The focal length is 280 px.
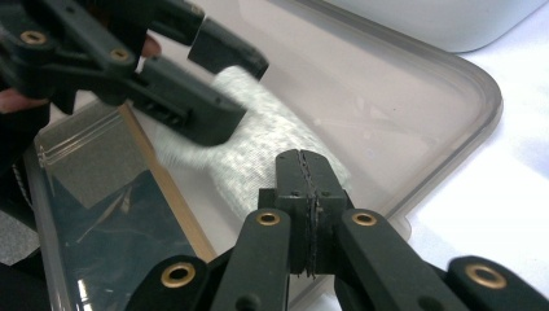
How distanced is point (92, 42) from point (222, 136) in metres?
0.046

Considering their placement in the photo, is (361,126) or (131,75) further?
(361,126)

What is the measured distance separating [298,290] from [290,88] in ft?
0.394

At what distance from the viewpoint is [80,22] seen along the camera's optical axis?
0.263 feet

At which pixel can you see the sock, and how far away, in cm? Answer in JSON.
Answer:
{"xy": [259, 149], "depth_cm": 10.0}

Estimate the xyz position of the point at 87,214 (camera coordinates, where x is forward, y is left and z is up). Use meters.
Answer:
(0.155, 0.103, -0.033)

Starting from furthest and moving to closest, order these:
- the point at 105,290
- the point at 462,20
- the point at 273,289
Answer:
the point at 462,20 → the point at 105,290 → the point at 273,289

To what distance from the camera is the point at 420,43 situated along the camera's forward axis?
0.176 meters

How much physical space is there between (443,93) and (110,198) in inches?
7.68

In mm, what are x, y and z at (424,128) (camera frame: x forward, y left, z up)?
(145, -78, 14)

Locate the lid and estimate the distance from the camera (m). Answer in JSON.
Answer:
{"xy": [400, 97], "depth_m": 0.159}

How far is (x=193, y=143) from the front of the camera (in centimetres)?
10.2

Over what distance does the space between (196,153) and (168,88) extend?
26 mm

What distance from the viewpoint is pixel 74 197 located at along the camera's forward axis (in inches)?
6.43

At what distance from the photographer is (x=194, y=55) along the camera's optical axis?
5.82 inches

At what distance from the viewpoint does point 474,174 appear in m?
0.127

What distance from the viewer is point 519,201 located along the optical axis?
117 mm

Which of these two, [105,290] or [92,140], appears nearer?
[105,290]

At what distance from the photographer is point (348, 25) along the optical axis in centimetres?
20.7
